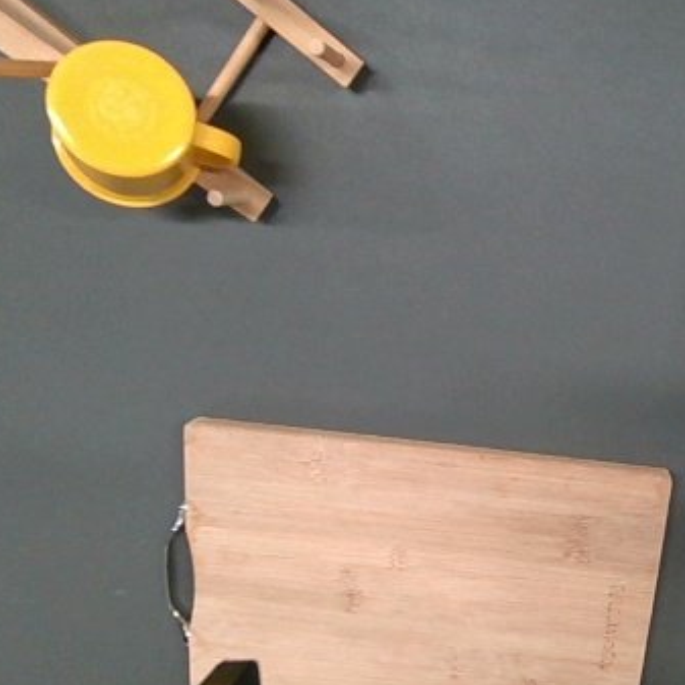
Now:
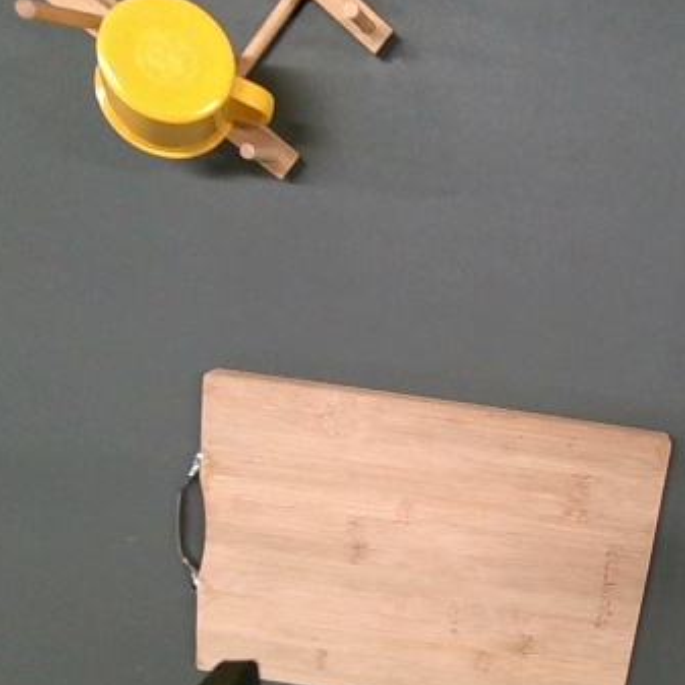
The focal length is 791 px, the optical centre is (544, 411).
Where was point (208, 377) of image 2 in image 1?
[189, 427]
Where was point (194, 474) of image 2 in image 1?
[179, 527]
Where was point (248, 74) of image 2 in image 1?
[214, 115]
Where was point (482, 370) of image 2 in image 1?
[473, 411]
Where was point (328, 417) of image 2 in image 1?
[314, 465]
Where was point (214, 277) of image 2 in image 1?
[190, 324]
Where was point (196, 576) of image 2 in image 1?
[187, 628]
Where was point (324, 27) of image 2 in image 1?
[292, 61]
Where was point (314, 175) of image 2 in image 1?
[289, 215]
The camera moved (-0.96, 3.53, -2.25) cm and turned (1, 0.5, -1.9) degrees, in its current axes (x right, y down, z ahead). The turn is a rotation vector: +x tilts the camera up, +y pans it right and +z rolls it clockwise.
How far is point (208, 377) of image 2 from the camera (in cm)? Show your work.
In image 1: (189, 427)
Lens distortion: small
Without the rotation = (189, 427) rotated by (-1, -0.5, 1.9) degrees = (180, 429)
Shift in y = 429 - 377 = 52 px
Pixels from centre = 429 - 411 = 18 px
Depth = (focal length * move down - pixels from centre * move ahead) / shift = (791 * 3.53 - 18 * (-2.25)) / 52 = (2792.23 - (-40.5)) / 52 = 2832.73 / 52 = 54.5 cm
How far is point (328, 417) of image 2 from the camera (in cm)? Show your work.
In image 1: (314, 465)
Lens distortion: small
Without the rotation = (314, 465) rotated by (-1, -0.5, 1.9) degrees = (304, 471)
Shift in y = 471 - 417 = 54 px
Pixels from centre = 471 - 411 = 60 px
Depth = (focal length * move down - pixels from centre * move ahead) / shift = (791 * 3.53 - 60 * (-2.25)) / 54 = (2792.23 - (-135)) / 54 = 2927.23 / 54 = 54.2 cm
